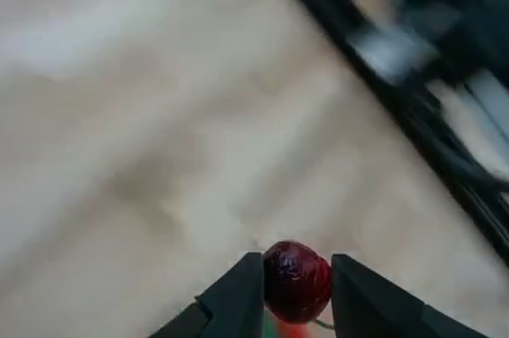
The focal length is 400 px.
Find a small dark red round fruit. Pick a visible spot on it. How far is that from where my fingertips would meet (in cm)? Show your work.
Where the fingertips would meet: at (297, 270), depth ≈ 11.0 cm
Small dark red round fruit: at (294, 278), depth ≈ 10.7 cm
Ahead = object depth - fingertip depth = 10.7 - 11.0 = -0.3 cm
Right of the fingertips ≈ -0.1 cm
Down from the fingertips ≈ 0.2 cm
Total distance = √(ahead² + right² + down²) = √((-0.3)² + (-0.1)² + 0.2²) = 0.4 cm
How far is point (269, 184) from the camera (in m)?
0.374
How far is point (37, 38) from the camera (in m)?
0.303
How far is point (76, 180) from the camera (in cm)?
28.6
